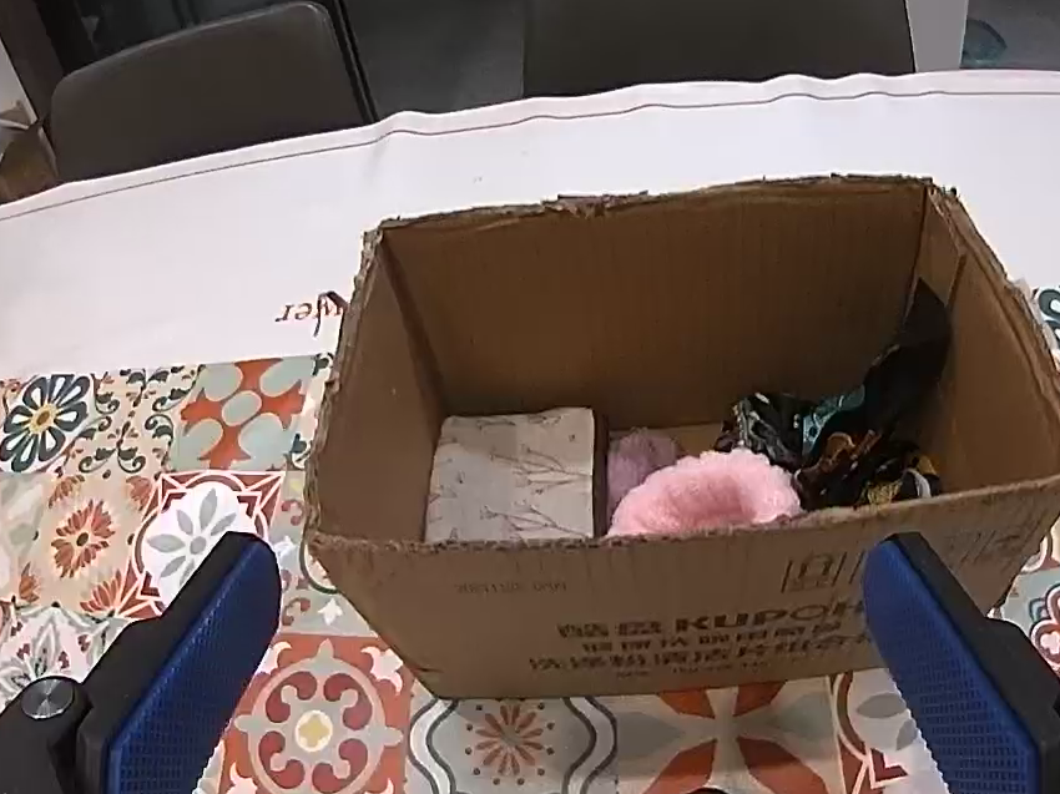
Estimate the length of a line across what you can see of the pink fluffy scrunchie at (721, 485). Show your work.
Physical size ≈ 6.9 cm
Edge pixels: (621, 502), (791, 480)
Size in the image = √((791 - 621)² + (502 - 480)²) = 171 px
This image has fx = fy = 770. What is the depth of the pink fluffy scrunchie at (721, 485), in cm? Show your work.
Distance from the camera = focal length · physical size / size in the image = 770 · 6.9 / 171 = 31.1 cm
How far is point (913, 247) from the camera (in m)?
0.31
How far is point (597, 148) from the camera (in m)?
0.61
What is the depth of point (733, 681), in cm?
29.3
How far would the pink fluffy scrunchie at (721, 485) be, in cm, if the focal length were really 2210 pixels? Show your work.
Distance from the camera = focal length · physical size / size in the image = 2210 · 6.9 / 171 = 89.2 cm
